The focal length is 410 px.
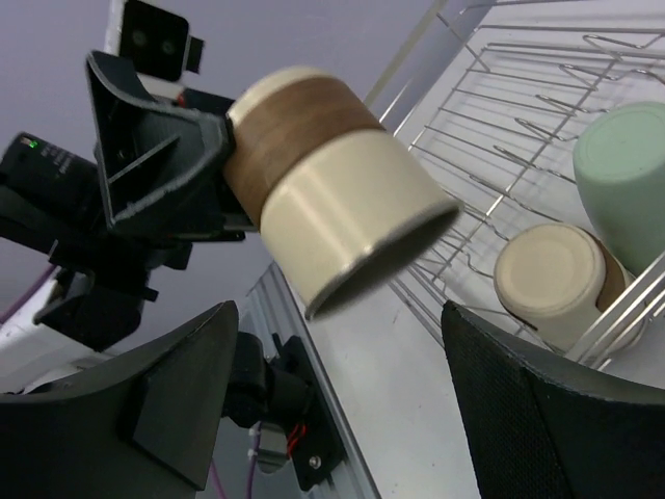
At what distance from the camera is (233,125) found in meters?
0.156

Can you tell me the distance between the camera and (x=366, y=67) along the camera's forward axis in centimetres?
62.4

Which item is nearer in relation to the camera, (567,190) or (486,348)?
(486,348)

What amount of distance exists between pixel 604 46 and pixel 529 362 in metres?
0.472

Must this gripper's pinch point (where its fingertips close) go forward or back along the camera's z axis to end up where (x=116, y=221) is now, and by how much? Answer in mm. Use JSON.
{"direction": "forward", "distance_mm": 40}

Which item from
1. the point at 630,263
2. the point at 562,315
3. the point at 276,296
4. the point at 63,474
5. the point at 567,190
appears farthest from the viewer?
the point at 276,296

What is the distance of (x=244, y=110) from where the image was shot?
155 mm

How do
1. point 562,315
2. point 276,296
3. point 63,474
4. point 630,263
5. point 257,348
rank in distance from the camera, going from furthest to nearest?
point 276,296 > point 257,348 > point 630,263 > point 562,315 > point 63,474

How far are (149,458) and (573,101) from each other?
1.585 ft

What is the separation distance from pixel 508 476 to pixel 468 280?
34.5 cm

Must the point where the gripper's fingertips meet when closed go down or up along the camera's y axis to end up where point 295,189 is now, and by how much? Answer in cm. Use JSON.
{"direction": "up", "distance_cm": 4.1}

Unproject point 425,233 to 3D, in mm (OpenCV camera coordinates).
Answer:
(36, -9, 172)

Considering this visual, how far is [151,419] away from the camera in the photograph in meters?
0.082

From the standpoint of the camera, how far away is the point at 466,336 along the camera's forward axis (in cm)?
12.1

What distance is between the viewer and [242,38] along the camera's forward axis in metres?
0.550

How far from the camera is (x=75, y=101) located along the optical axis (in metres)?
0.524

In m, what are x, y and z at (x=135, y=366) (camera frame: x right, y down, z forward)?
(-0.044, 0.024, 0.087)

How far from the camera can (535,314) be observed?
0.239 m

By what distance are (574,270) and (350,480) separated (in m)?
0.311

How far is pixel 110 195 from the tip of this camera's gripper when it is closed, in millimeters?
125

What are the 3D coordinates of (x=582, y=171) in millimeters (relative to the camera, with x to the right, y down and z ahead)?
(139, -49, 232)

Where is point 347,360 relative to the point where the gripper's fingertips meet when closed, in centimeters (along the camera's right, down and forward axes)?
(1.0, 10.9, 35.0)

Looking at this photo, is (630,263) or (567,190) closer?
(630,263)

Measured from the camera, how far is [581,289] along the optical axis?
0.739ft

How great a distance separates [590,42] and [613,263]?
1.053 feet

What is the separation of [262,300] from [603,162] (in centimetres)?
57.5
